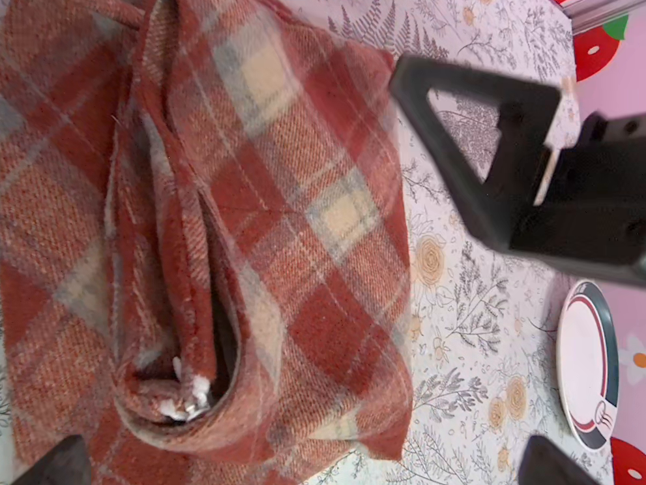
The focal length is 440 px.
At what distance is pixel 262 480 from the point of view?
0.760 ft

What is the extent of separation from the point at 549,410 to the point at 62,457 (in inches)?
20.61

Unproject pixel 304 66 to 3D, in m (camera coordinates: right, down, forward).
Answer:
(-0.011, -0.089, 0.230)

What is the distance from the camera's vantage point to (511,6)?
510 millimetres

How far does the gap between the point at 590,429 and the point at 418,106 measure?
20.99 inches

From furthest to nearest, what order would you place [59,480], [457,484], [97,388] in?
[457,484] → [97,388] → [59,480]

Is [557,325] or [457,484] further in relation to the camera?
[557,325]

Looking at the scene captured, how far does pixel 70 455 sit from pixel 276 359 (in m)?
0.128

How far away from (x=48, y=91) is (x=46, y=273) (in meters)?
0.071

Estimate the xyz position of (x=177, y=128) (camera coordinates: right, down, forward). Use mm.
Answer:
(-65, -47, 188)

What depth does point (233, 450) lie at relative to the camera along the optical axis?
0.204 meters

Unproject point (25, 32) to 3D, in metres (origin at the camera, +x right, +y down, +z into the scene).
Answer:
(-0.124, -0.082, 0.171)

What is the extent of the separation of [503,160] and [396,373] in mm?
135

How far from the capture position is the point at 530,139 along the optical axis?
0.179m

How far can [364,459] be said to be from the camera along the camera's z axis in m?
0.309

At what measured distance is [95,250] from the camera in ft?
0.613

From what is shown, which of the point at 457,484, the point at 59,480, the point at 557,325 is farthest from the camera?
the point at 557,325

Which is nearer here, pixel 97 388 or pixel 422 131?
pixel 422 131

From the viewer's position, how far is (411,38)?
1.226ft

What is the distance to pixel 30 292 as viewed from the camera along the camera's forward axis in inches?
6.87

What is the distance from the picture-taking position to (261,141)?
21.2 centimetres

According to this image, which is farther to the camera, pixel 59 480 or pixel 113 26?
pixel 113 26

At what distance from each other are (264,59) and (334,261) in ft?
0.354
